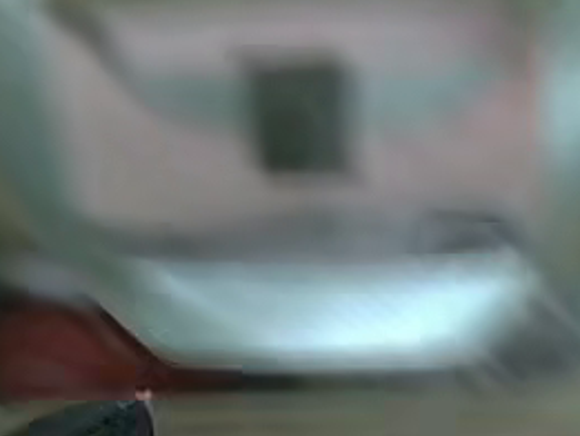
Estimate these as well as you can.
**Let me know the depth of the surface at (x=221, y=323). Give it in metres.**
0.231 m

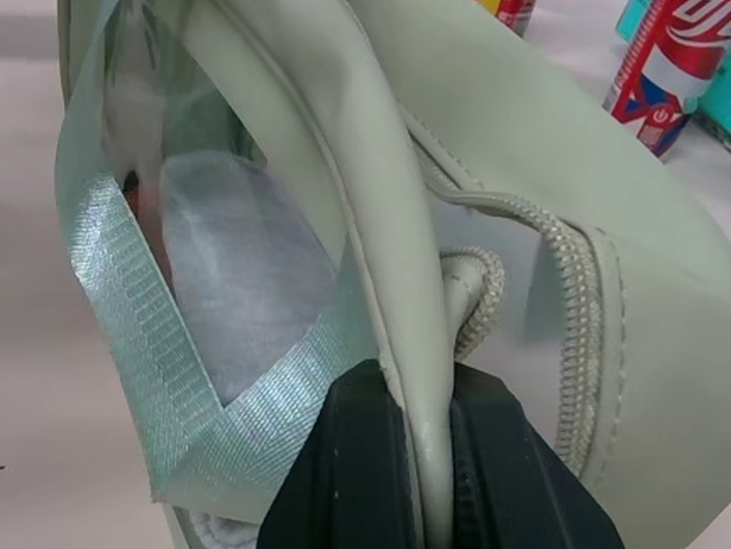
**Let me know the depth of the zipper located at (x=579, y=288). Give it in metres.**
0.089 m

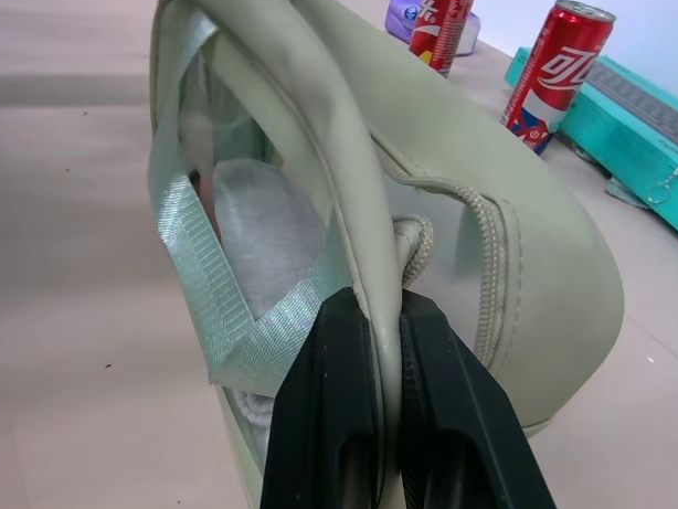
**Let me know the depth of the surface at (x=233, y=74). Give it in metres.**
0.133 m

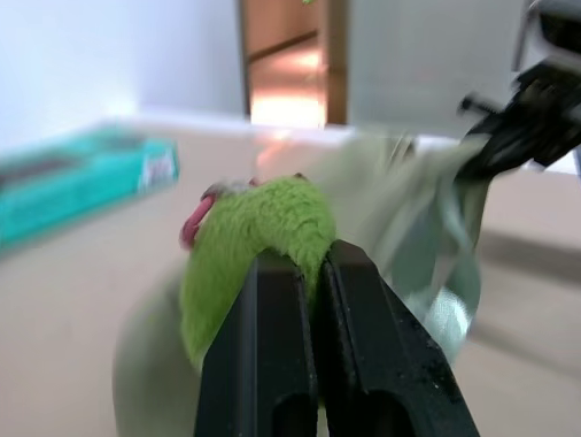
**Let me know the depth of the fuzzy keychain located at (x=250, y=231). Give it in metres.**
0.097 m

